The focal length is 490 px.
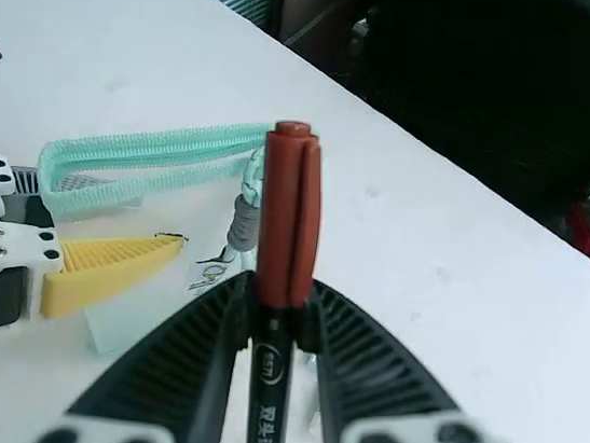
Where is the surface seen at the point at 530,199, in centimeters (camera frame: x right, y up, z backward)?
(37.2, 3.5, -79.0)

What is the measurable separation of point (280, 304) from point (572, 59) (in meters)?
0.638

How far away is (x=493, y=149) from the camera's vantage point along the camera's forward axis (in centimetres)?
76.9

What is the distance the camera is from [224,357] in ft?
0.344

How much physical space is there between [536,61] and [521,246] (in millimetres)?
267

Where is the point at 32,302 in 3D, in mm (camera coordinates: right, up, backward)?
(-111, -34, -206)

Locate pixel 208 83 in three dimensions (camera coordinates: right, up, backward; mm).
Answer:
(-97, 155, -541)

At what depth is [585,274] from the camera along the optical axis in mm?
531

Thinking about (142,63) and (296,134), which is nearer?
(296,134)

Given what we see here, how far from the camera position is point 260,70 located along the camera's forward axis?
0.572m

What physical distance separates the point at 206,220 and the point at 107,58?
221 millimetres

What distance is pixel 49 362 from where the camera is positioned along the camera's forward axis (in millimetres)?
348

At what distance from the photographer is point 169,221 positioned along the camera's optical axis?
0.440 metres

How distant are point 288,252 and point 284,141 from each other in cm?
2.8

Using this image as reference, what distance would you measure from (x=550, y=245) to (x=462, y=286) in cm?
13.2

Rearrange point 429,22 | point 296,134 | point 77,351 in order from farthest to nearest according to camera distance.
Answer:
point 429,22 → point 77,351 → point 296,134

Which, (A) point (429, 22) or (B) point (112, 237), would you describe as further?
(A) point (429, 22)

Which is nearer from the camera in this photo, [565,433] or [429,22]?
[565,433]

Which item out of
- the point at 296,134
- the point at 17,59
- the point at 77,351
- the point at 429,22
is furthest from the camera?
the point at 429,22

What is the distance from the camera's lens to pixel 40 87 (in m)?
0.472

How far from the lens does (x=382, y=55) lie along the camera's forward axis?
790 millimetres

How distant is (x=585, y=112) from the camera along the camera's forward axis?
0.656 meters

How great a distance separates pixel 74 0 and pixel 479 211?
514 mm
